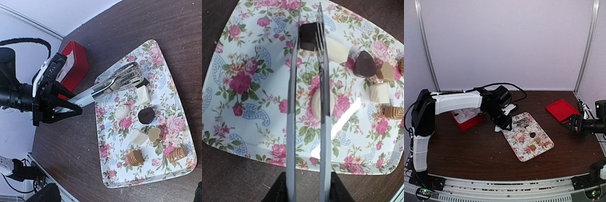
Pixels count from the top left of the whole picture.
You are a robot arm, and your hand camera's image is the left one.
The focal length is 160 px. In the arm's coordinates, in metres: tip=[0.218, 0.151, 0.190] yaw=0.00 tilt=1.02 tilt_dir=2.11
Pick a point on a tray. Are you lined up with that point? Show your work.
Tray: at (113, 156)
Where the gripper would land if lowered vertically: (200, 176)
Gap right in the picture ≈ -0.187 m
Gap up in the picture ≈ 0.052 m
Picture right, in the arm's axes = (cos(yaw), sin(yaw)) = (cos(0.00), sin(0.00)) = (1.000, 0.000)
Picture up, in the arm's axes = (-sin(yaw), cos(yaw)) = (0.000, 1.000)
Move = gap right * picture right + gap up * picture up = -0.187 * (1.000, 0.000) + 0.052 * (0.000, 1.000) = (-0.187, 0.052) m
New position = tip + move = (0.218, 0.151) + (-0.187, 0.052) = (0.031, 0.203) m
Length of the move = sqrt((-0.187)^2 + 0.052^2) = 0.194 m
Lined up (within 0.02 m)? 0.194 >= 0.02, so no
